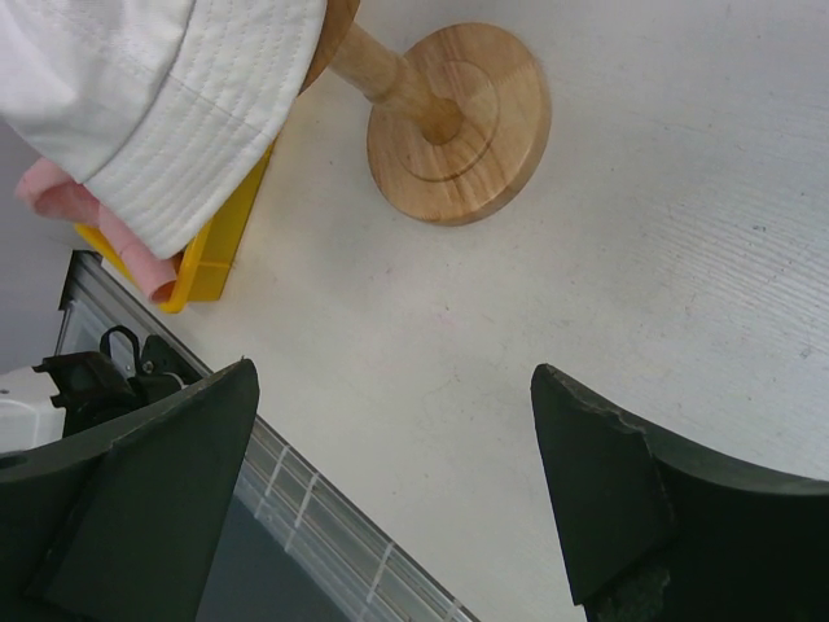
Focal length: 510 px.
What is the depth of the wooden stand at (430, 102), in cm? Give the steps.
Actual span ≈ 14.9 cm
Endpoints: (409, 215), (444, 28)
Apparent span = √((444 − 409)² + (215 − 28)²) = 190 px
Distance = focal length × actual span ÷ apparent span = 510 × 14.9 ÷ 190 = 40.0 cm
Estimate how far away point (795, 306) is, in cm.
29.0
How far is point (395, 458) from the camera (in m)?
0.437
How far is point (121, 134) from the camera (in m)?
0.217
